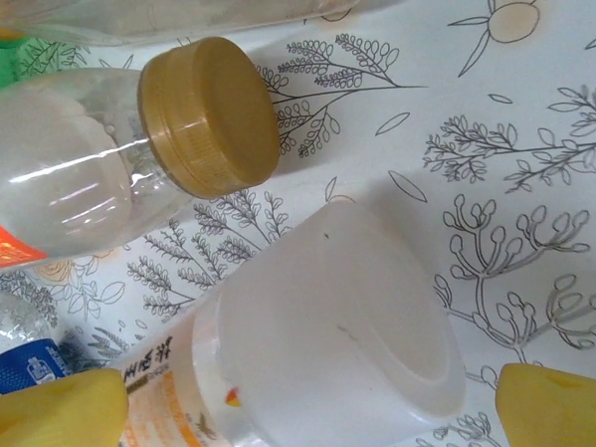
how far away is the small translucent white plastic bottle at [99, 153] from the gripper's fingertips in x, y and z? use centimeters and camera axes x right, y down, z forward, measuring from the fingertips.
=> (-5.7, -5.8, 1.1)
